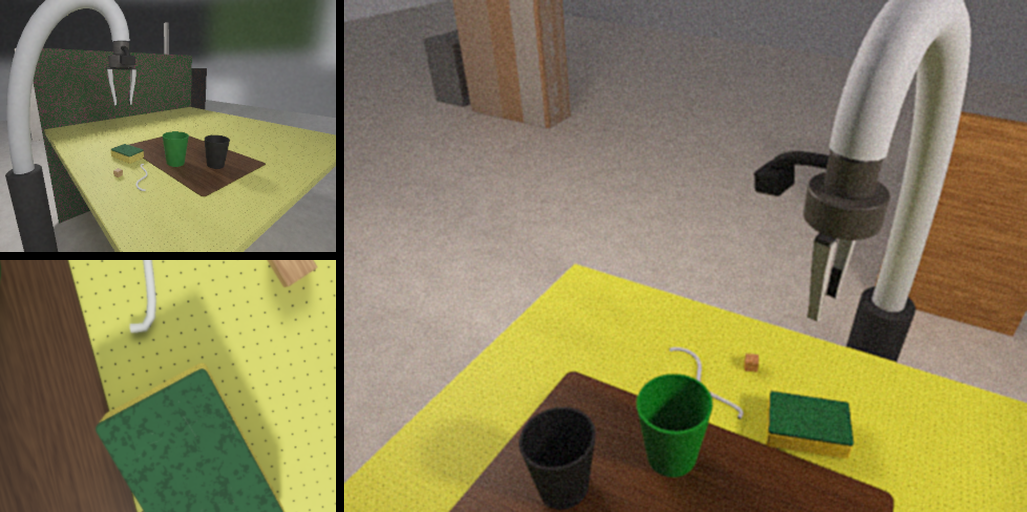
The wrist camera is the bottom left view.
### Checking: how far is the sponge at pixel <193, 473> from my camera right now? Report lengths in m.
Somewhere near 0.297 m.

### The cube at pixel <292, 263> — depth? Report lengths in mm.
Its depth is about 290 mm.

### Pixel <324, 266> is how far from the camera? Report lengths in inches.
12.1 in.

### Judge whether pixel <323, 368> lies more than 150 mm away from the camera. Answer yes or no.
Yes.

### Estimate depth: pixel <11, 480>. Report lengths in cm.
Roughly 33.6 cm from the viewpoint.

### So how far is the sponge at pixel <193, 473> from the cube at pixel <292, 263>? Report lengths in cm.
Close to 12.5 cm.

